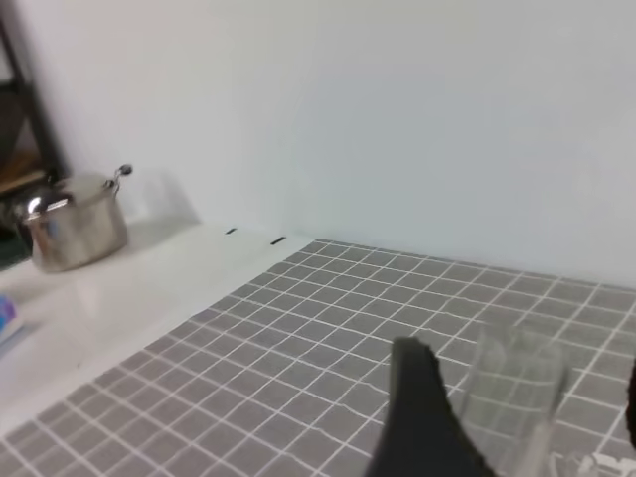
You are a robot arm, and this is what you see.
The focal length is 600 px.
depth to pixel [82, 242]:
120.3 centimetres
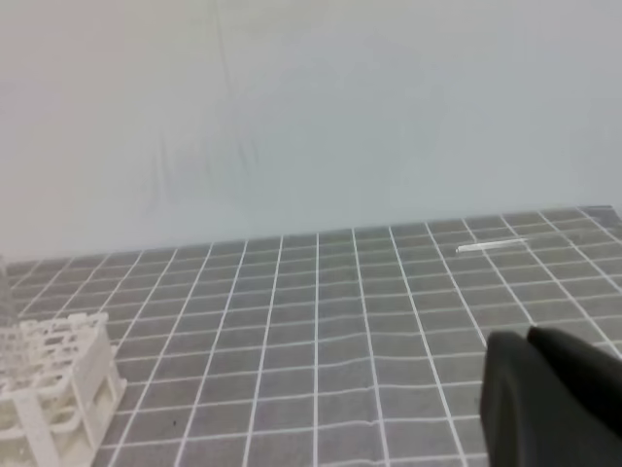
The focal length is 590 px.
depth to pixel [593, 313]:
51.8 centimetres
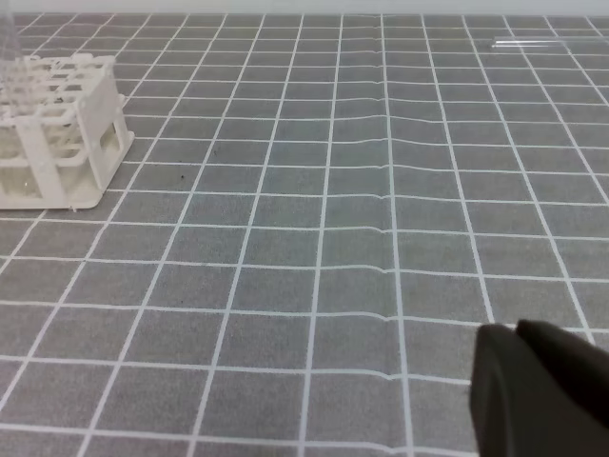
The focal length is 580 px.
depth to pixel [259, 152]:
45.2 centimetres
